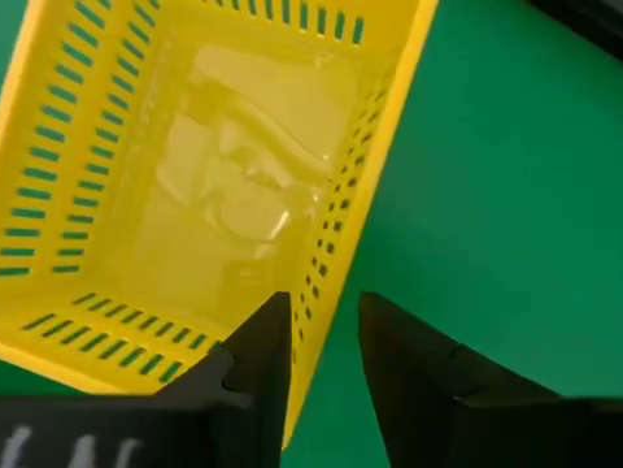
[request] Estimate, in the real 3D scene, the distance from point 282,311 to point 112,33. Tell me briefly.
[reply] The distance is about 115 mm.
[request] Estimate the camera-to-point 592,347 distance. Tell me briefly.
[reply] Looks like 165 mm.
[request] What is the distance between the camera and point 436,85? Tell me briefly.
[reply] About 166 mm from the camera.
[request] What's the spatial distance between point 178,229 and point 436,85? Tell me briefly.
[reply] Straight line: 116 mm.
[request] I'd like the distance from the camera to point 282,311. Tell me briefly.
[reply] Roughly 90 mm from the viewpoint.
